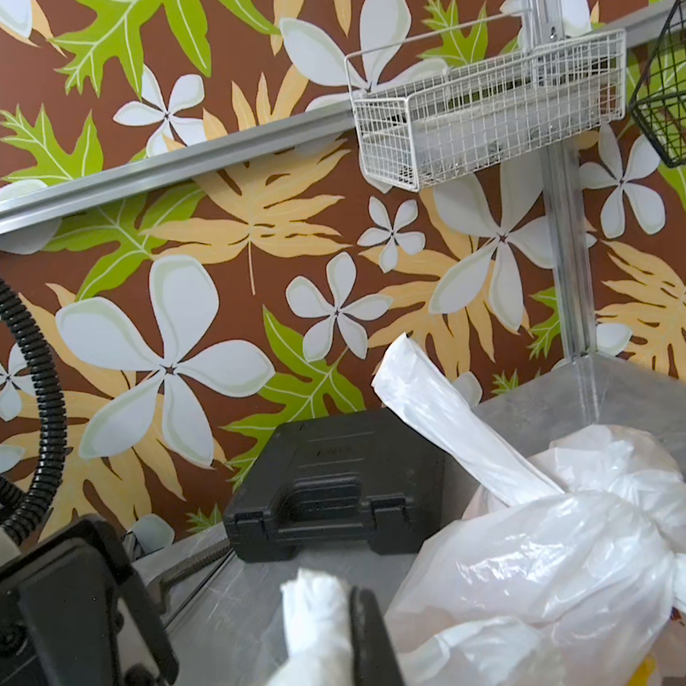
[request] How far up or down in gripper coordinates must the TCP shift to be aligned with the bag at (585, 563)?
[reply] Shift 10.8 centimetres down.
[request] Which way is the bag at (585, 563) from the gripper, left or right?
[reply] Confirmed: right.
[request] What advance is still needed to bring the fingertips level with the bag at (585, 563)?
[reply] Close to 10.5 centimetres.
